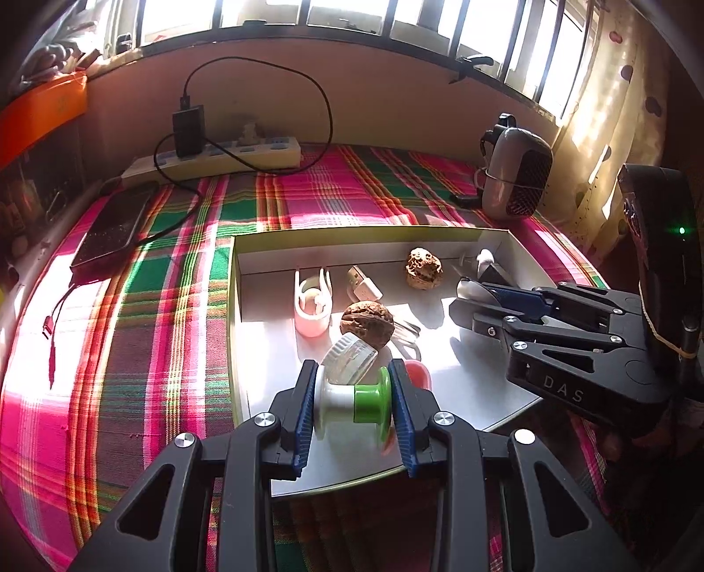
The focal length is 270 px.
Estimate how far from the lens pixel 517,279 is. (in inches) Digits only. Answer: 9
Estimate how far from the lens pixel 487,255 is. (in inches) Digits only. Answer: 8
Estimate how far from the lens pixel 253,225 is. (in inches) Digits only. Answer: 9
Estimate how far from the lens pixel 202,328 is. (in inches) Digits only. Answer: 6
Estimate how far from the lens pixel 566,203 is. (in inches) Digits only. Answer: 22
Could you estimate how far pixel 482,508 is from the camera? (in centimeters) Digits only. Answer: 4
